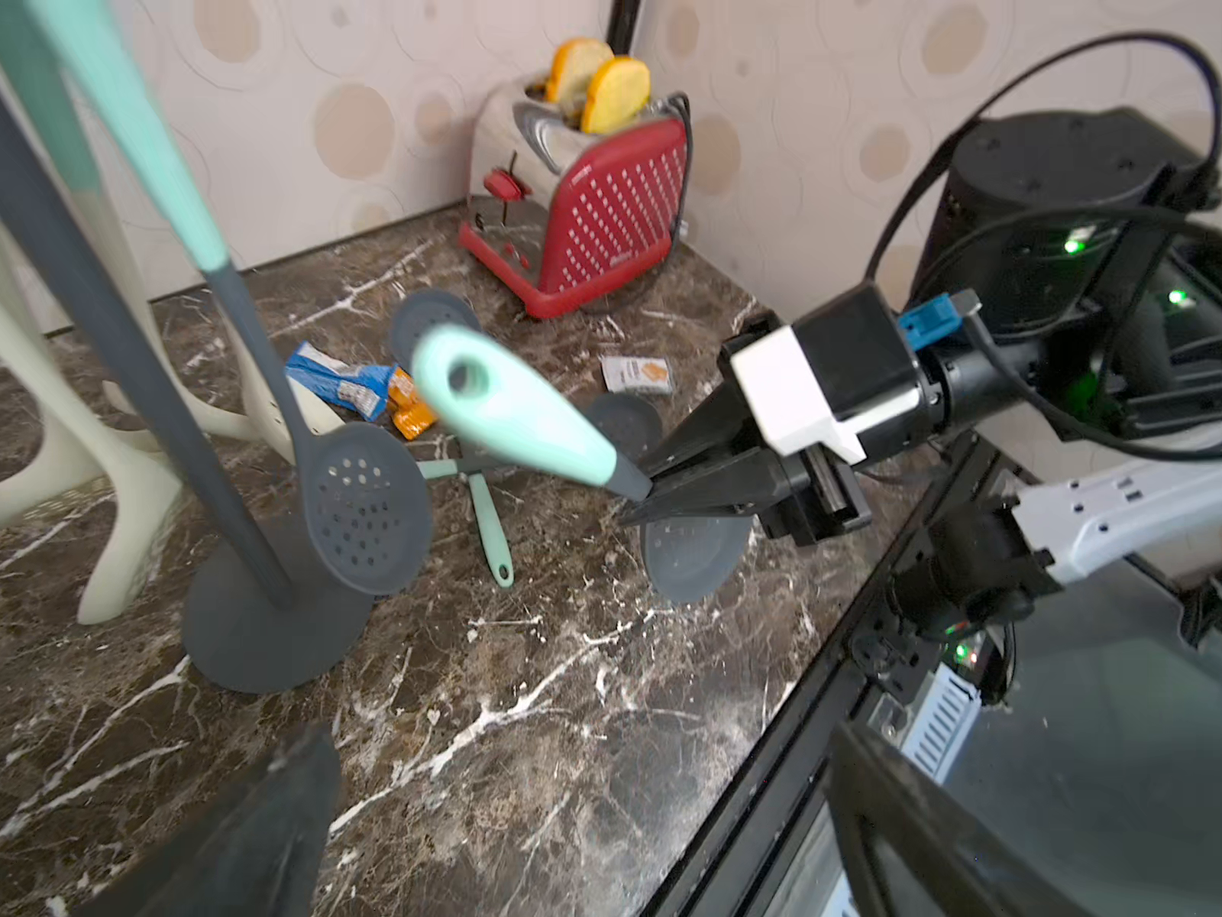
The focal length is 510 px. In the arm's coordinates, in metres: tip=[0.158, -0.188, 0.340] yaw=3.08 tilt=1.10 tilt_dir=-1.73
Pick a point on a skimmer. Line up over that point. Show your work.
Skimmer: pixel (517, 420)
Where the gripper would land: (487, 821)
Offset right in the image ≈ -0.017 m (measured parallel to the ground, though from here the point appears right of the landing spot)
Offset up in the image ≈ 0.064 m
Image right, in the arm's axes = (cos(yaw), sin(yaw)) = (cos(3.08), sin(3.08)) = (-0.998, 0.062)
Image up, in the arm's axes = (-sin(yaw), cos(yaw)) = (-0.062, -0.998)
Move = offset right · image right + offset up · image up = -0.017 · (-0.998, 0.062) + 0.064 · (-0.062, -0.998) = (0.013, -0.065) m
Goal = tip + move = (0.158, -0.188) + (0.013, -0.065) = (0.171, -0.253) m
Length of the move = √(0.013² + (-0.065)²) = 0.066 m
Already lined up (within 0.02 m)? 0.066 ≥ 0.02, so no
